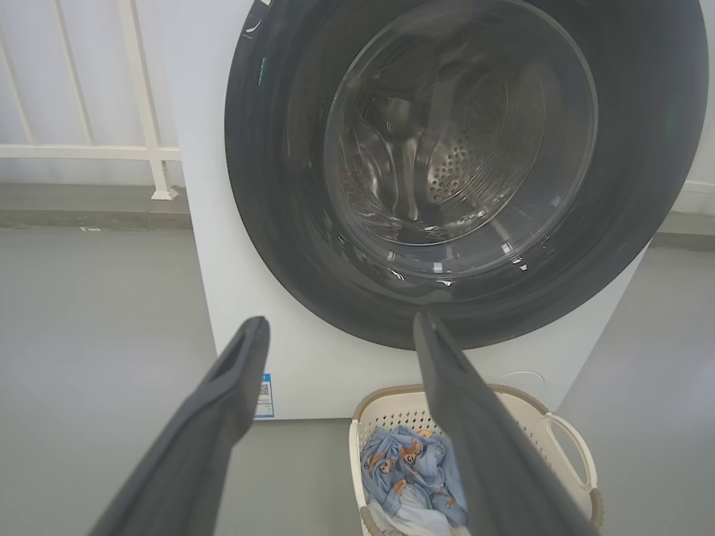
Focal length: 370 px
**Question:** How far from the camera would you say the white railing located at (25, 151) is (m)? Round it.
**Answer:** 0.99

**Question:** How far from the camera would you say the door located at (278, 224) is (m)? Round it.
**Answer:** 0.38

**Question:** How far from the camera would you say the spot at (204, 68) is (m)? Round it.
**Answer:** 0.32

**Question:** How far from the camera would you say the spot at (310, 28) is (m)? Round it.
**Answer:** 0.29

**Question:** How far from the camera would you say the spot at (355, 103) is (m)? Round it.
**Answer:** 0.38

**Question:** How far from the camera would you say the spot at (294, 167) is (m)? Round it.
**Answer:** 0.37

